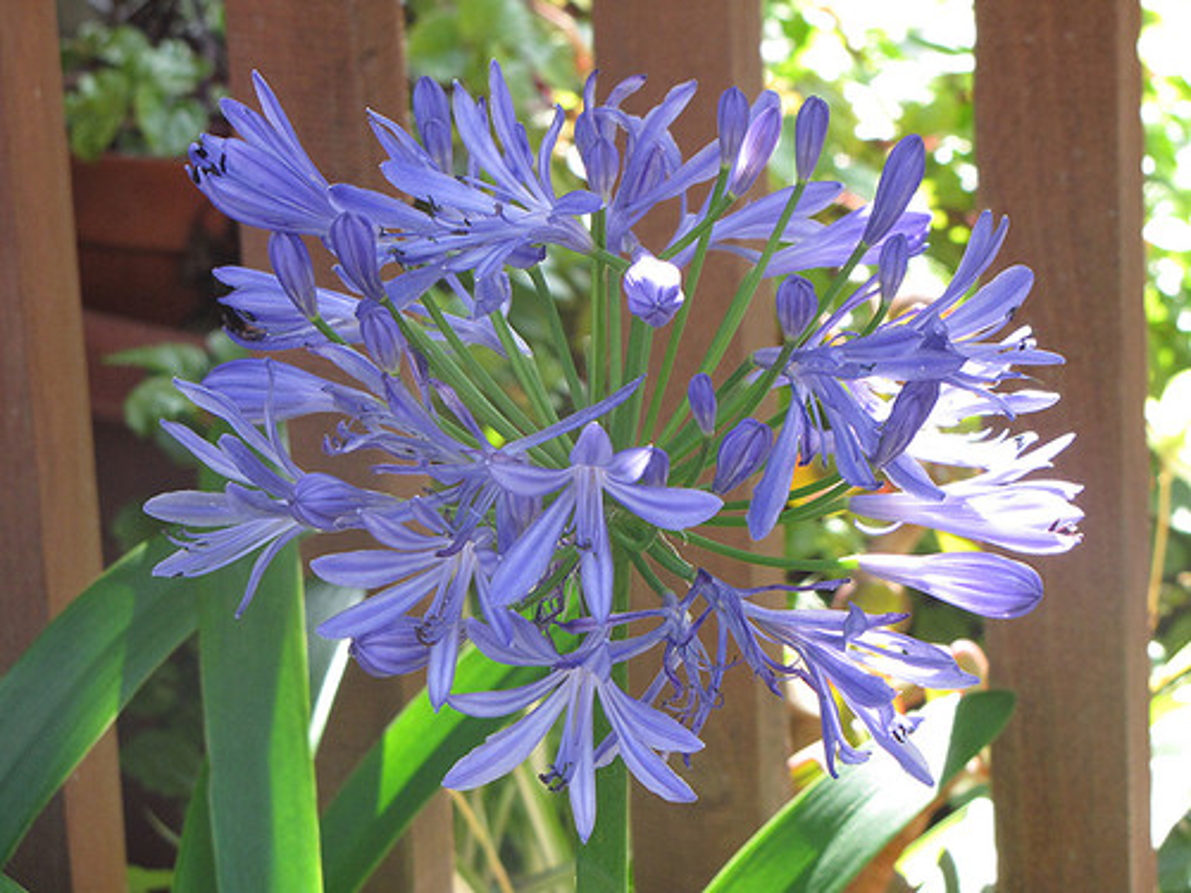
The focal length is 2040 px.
Question: how long the blue flower at x=837, y=665 in real life
I need it in cm.
Answer: ~6.2 centimeters

Question: Could you estimate how far the terracotta pot at x=148, y=241 is from the camera (cm)?
Answer: ~101.0 centimeters

